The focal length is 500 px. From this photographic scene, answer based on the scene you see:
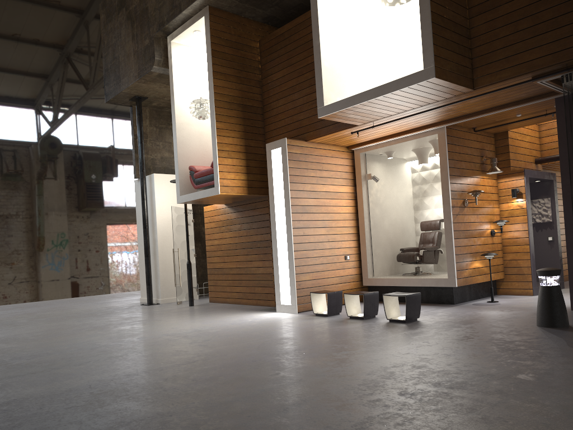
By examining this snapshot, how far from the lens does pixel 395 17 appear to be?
330 inches

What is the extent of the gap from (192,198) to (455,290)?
5.24 metres

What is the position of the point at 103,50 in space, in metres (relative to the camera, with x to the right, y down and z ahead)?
(-4.58, -4.72, 12.38)

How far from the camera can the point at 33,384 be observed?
4667mm

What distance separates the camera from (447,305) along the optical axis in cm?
837

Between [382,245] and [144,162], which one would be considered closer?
[382,245]

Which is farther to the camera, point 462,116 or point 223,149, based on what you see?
point 223,149

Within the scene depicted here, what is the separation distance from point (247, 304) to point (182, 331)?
321 centimetres

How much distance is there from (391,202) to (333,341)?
5.08 metres

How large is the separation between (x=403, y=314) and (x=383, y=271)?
231 cm

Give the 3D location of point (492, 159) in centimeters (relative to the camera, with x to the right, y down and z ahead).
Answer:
(369, -143, 889)

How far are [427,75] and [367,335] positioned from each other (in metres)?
3.25

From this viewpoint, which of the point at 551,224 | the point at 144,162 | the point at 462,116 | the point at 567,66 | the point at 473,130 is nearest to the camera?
the point at 567,66

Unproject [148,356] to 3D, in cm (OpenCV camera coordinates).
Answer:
(-157, 133, 563)

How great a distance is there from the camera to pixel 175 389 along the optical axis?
4.15 metres

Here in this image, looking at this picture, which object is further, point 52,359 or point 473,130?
point 473,130

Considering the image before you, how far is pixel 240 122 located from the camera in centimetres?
954

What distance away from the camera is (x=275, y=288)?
9057mm

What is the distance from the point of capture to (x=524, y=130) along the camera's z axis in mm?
9675

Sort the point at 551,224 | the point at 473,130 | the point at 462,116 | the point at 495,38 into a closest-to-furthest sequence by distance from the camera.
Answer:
the point at 495,38 → the point at 462,116 → the point at 473,130 → the point at 551,224

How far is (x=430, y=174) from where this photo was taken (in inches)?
411

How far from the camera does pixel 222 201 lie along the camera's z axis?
1051 centimetres

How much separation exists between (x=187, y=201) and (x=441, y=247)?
531 centimetres
